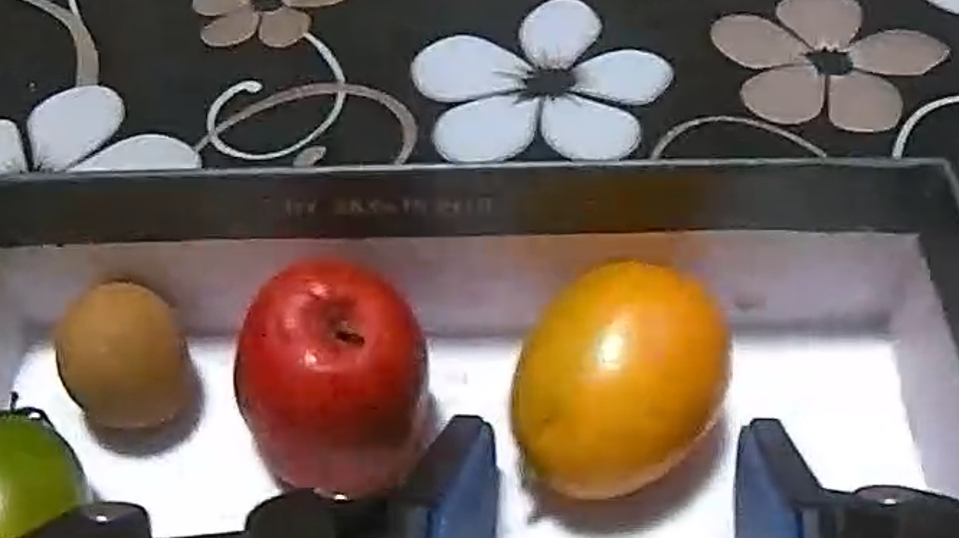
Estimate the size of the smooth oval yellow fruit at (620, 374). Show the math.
Real span ≈ 3.8 cm
Endpoints: (595, 504), (643, 263)
Span in the image = sqrt((643 - 595)^2 + (504 - 263)^2) = 246 px
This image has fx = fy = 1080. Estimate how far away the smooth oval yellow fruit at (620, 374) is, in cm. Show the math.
Depth = focal length * real span / span in the image = 1080 * 3.8 / 246 = 16.7 cm
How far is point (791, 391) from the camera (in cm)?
19.0
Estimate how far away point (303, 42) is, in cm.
25.5
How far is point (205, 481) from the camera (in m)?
0.170
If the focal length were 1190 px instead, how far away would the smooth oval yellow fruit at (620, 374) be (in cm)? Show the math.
Depth = focal length * real span / span in the image = 1190 * 3.8 / 246 = 18.4 cm
